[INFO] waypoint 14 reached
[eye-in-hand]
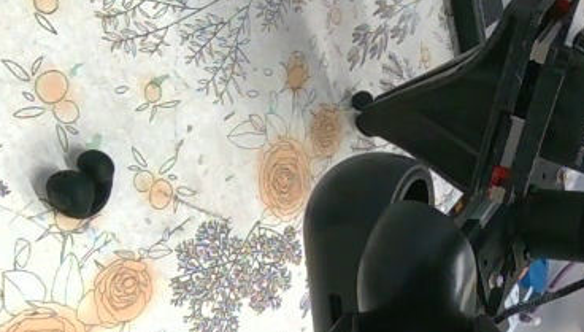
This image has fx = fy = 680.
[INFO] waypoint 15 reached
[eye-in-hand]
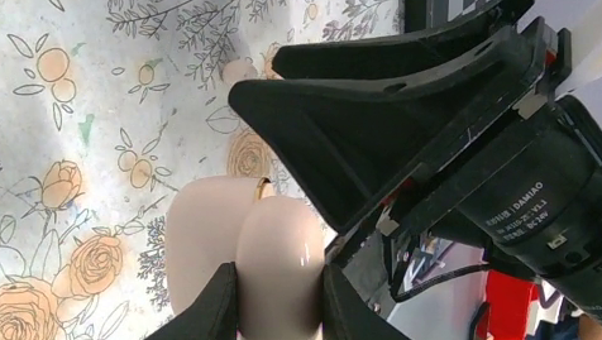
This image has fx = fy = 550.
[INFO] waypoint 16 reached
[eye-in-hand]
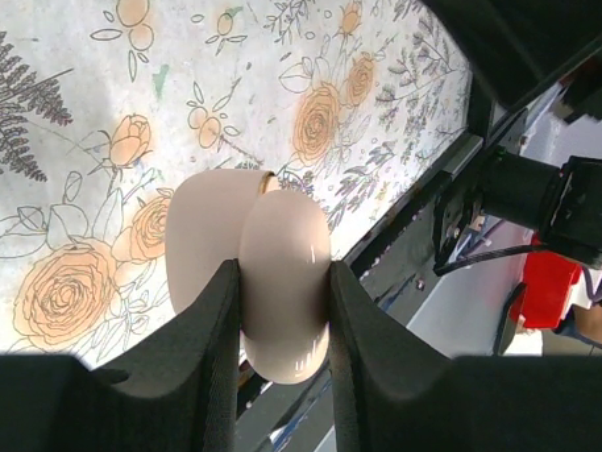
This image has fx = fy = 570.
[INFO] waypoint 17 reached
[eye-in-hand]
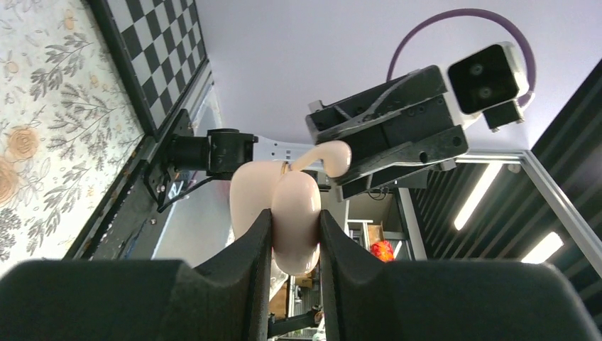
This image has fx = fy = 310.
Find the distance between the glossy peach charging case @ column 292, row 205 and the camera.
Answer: Its depth is about 13.2 cm.
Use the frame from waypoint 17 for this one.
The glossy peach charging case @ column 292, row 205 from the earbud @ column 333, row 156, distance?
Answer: I get 3.5 cm.
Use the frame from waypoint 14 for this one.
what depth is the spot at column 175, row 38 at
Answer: 31.0 cm, roughly.
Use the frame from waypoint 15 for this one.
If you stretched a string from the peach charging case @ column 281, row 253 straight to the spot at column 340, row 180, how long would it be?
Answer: I'd say 11.0 cm.
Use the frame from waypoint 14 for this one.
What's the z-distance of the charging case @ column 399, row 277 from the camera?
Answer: I'd estimate 12.1 cm.
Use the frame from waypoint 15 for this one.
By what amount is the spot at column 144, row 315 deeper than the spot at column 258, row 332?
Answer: Around 12.0 cm, I think.
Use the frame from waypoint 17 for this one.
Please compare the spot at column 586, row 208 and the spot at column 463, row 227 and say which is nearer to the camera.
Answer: Going with the spot at column 586, row 208.
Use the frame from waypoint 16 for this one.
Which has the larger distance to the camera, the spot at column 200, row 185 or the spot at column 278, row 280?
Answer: Probably the spot at column 200, row 185.
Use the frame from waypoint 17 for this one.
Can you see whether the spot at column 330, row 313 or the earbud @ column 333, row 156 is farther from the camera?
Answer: the earbud @ column 333, row 156
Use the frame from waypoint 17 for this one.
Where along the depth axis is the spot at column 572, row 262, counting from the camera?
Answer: The spot at column 572, row 262 sits about 241.7 cm away.
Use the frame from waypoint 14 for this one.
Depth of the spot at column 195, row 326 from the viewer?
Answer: The spot at column 195, row 326 sits about 31.9 cm away.
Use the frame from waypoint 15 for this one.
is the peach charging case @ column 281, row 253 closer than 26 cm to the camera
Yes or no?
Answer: yes
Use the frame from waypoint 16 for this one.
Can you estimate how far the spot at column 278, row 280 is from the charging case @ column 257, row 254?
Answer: Around 0.8 cm, point to point.
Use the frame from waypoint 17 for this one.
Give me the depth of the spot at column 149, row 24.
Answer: 43.8 cm.
